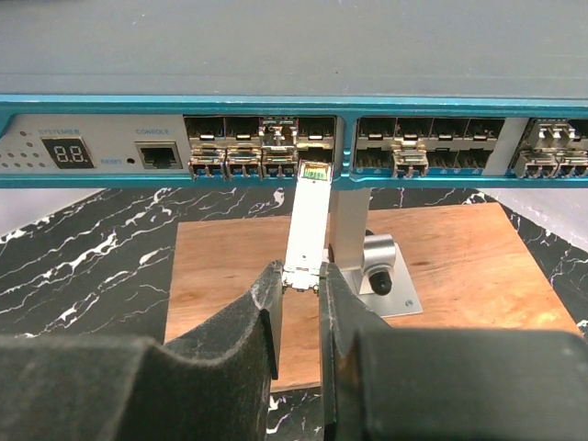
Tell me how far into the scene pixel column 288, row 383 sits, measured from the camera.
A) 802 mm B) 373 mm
B)
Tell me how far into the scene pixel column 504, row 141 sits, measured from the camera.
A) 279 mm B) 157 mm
B)
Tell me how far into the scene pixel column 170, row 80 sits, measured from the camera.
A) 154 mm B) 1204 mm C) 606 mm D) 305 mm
A)
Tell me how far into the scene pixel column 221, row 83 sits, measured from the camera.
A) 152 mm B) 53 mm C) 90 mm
A)
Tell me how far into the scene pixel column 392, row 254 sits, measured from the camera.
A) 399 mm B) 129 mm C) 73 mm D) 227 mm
A)
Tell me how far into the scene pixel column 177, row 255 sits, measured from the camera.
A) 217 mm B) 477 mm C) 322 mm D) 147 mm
B)
